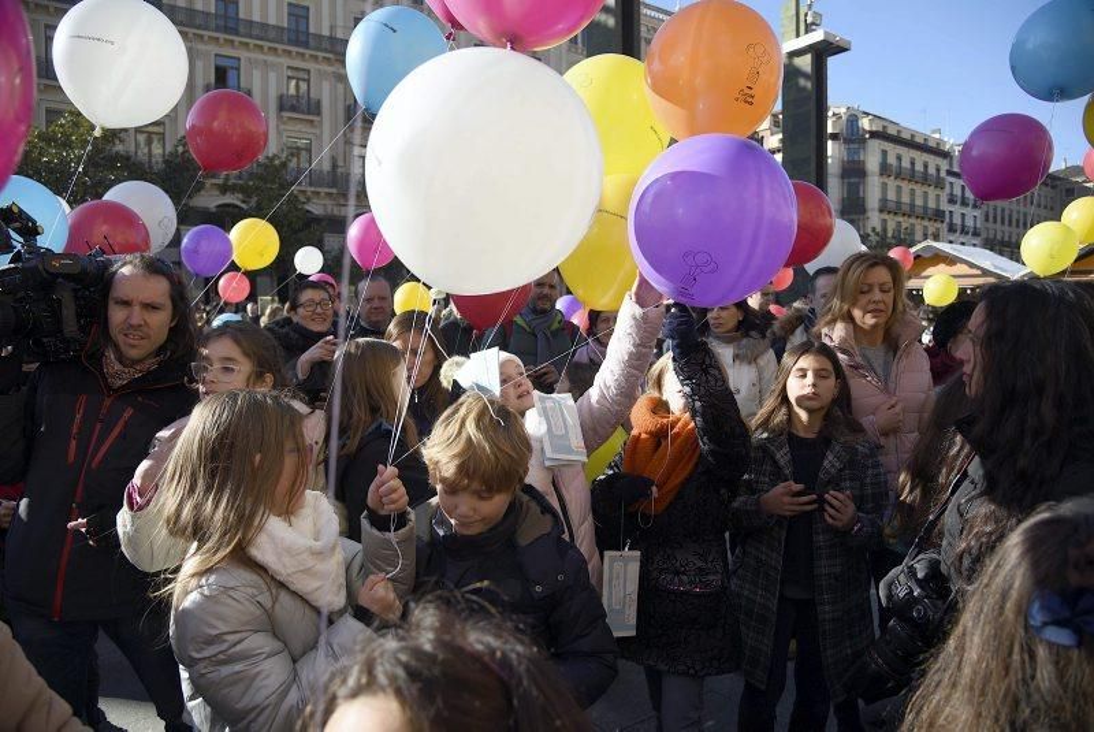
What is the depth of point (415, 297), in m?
7.141
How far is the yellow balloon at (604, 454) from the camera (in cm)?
318.2
